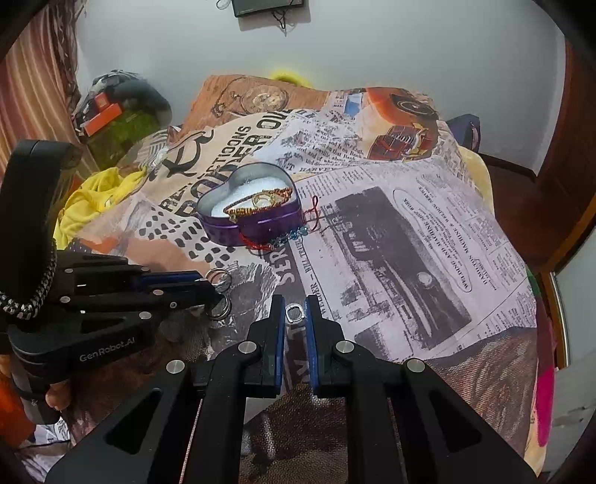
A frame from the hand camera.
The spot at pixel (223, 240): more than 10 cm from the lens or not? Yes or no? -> Yes
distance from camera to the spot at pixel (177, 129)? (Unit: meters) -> Looks like 0.848 m.
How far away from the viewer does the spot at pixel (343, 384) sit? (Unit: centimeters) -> Roughly 6.5 cm.
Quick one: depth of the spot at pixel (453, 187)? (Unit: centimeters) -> Estimated at 23.2 cm.
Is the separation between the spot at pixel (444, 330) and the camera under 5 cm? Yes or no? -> No
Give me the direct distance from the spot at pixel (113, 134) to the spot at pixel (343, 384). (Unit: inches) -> I'd say 68.1 in.
